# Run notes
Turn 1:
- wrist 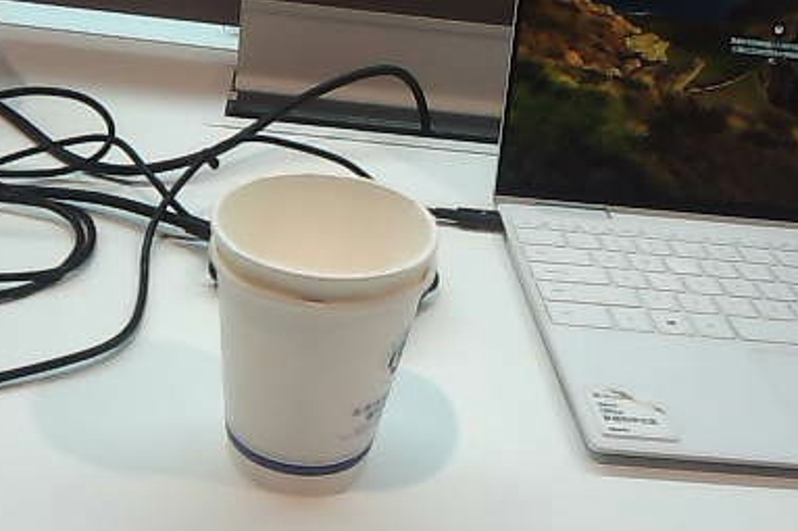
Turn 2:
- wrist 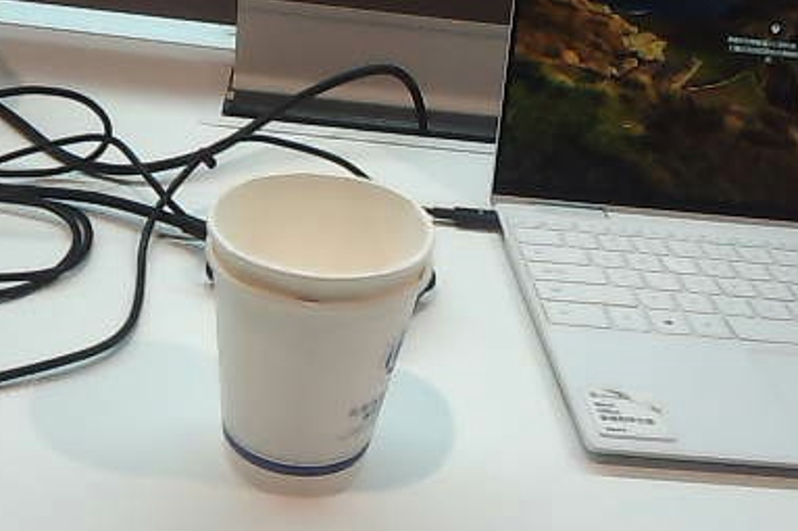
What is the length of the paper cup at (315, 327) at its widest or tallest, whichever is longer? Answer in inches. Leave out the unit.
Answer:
4.3
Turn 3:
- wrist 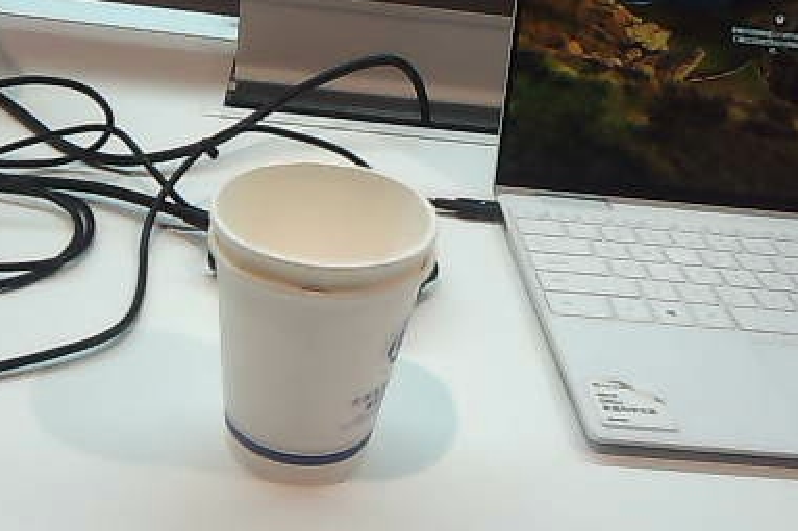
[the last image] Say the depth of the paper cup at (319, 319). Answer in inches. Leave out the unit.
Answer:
11.2
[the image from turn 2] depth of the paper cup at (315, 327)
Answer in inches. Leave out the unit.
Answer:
11.2
